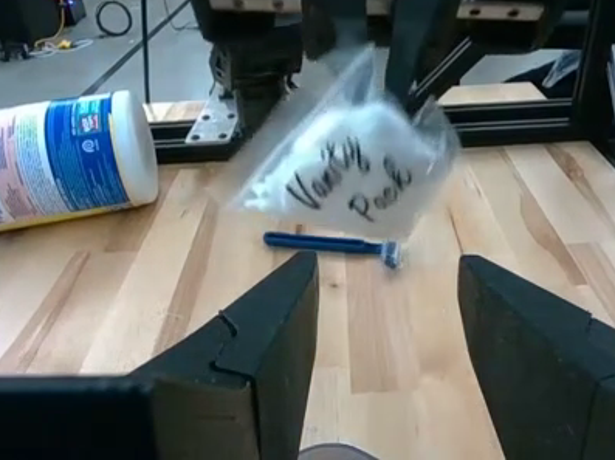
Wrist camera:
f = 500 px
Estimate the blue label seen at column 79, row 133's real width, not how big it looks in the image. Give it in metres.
Somewhere near 0.051 metres.
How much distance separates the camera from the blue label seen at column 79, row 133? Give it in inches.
Roughly 16.3 inches from the viewpoint.
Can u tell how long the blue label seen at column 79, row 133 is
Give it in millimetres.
Maybe 94 millimetres.
